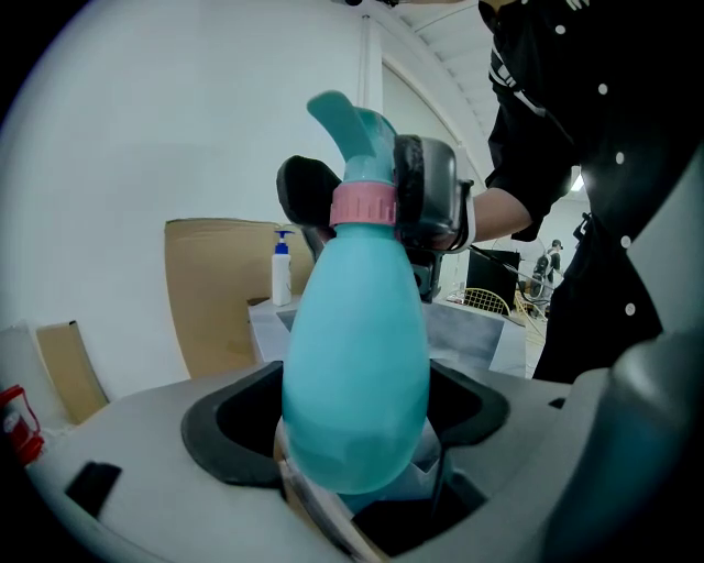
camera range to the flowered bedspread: not in this picture
